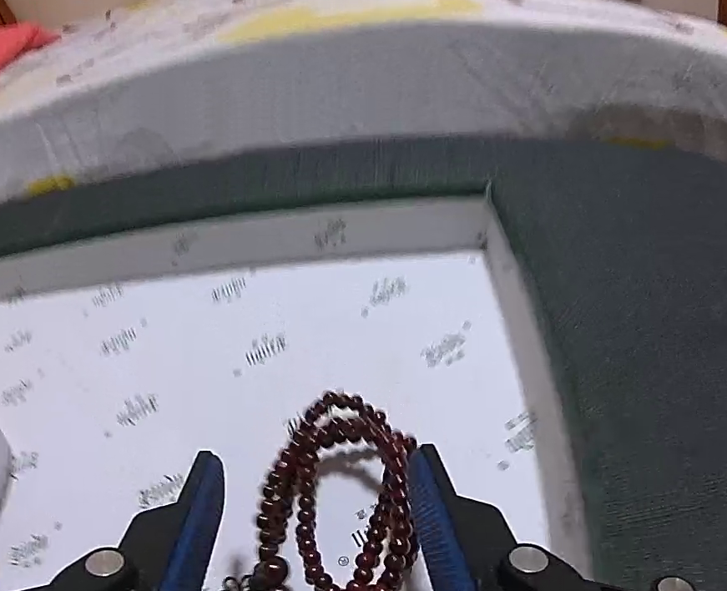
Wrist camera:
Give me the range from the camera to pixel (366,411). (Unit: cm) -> Maybe 16.2 cm.
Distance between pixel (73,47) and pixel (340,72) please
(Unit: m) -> About 0.831 m apart.
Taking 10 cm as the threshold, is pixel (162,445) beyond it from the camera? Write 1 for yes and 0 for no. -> 1
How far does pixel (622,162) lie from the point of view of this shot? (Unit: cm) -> The depth is 34.1 cm.
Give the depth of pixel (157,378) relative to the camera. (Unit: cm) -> It's about 20.2 cm away.
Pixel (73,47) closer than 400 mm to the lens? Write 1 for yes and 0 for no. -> 0
